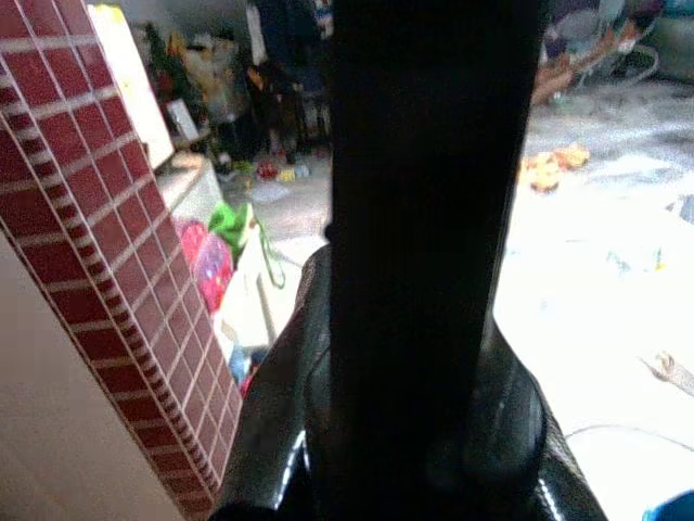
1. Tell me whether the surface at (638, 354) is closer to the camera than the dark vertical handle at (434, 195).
no
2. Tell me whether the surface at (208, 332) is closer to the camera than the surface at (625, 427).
yes
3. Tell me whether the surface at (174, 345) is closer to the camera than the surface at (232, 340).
yes
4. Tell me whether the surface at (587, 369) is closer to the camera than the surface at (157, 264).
no
